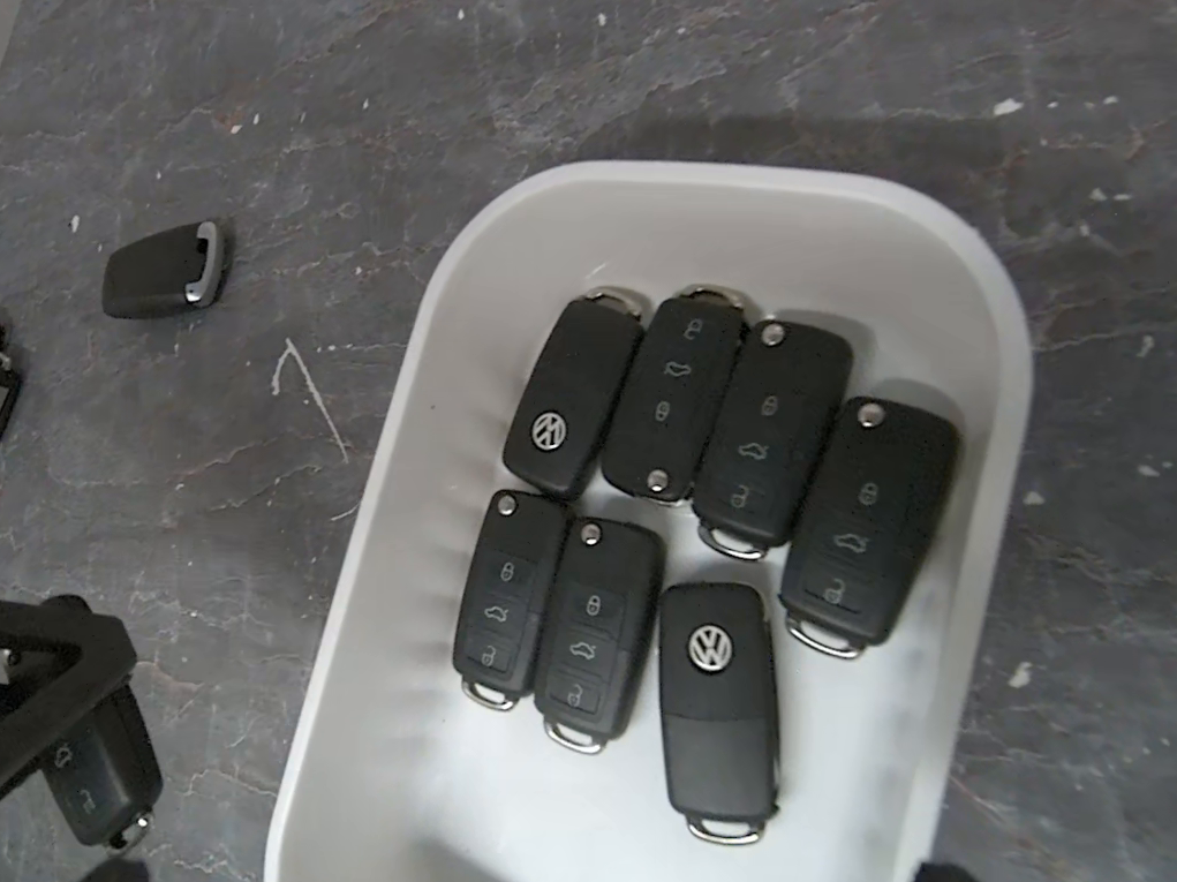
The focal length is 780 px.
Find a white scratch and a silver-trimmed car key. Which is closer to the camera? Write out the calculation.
White scratch: at (284, 362), depth ≈ 35.8 cm
Silver-trimmed car key: at (883, 477), depth ≈ 21.6 cm
Compare the depths: 21.6 < 35.8
Closer to the camera: silver-trimmed car key
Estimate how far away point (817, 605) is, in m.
0.220
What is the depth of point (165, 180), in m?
0.426
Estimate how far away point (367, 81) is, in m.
0.368
